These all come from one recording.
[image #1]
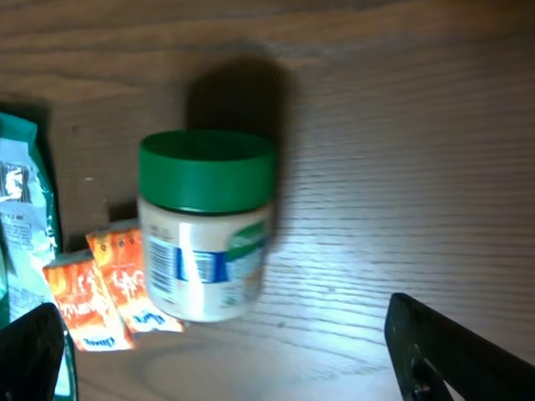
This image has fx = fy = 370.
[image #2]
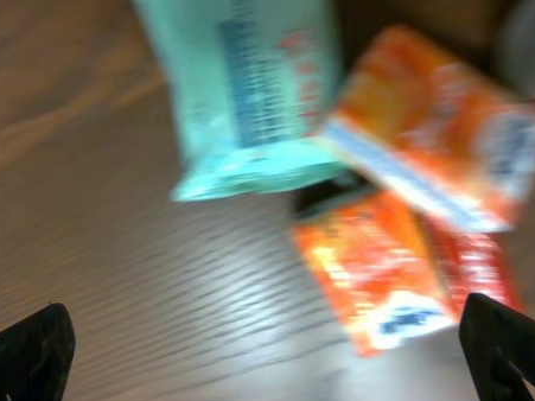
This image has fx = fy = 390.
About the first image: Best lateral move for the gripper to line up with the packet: left.
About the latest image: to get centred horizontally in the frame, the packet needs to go left.
